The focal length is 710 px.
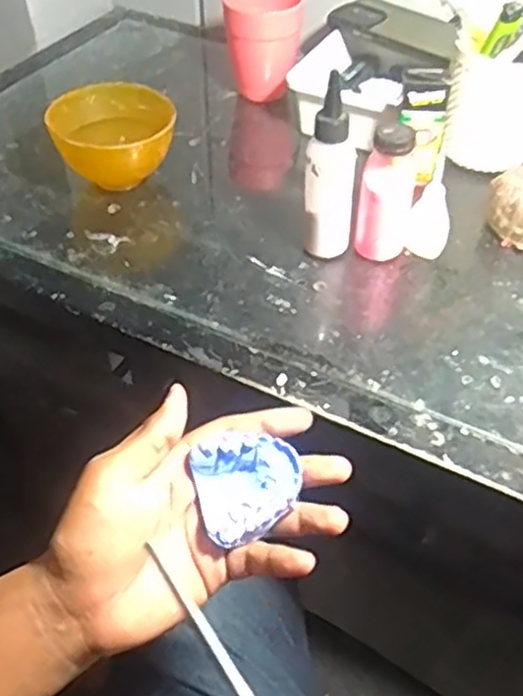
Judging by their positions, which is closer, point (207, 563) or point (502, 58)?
point (207, 563)

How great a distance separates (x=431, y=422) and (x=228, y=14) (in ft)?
1.536

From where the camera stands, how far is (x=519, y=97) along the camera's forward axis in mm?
628

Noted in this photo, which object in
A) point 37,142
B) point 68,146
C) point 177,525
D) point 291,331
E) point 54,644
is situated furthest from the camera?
point 37,142

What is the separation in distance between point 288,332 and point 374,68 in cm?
39.9

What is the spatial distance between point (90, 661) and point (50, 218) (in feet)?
1.300

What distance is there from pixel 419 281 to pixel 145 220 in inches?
9.57

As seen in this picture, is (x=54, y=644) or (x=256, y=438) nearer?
(x=54, y=644)

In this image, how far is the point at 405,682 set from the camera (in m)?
0.650

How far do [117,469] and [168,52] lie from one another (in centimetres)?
62.1

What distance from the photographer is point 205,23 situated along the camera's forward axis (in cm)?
89.6

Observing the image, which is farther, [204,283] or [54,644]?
[204,283]

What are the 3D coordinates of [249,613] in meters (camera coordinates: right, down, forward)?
(-0.010, 0.223, 0.586)

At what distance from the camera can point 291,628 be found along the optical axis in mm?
617

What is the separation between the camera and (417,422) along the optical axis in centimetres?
47.7

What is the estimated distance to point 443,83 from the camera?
59.3cm

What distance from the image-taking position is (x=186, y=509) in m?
0.389

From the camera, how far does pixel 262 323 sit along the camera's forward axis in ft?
1.773

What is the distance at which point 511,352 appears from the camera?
518 millimetres

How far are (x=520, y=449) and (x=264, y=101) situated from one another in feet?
1.549

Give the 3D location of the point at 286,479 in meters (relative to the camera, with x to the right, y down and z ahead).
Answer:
(0.014, 0.072, 0.381)

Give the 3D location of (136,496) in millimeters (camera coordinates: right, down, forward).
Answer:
(-66, 78, 368)

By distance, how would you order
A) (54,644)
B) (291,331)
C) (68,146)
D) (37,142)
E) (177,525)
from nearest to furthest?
(54,644)
(177,525)
(291,331)
(68,146)
(37,142)
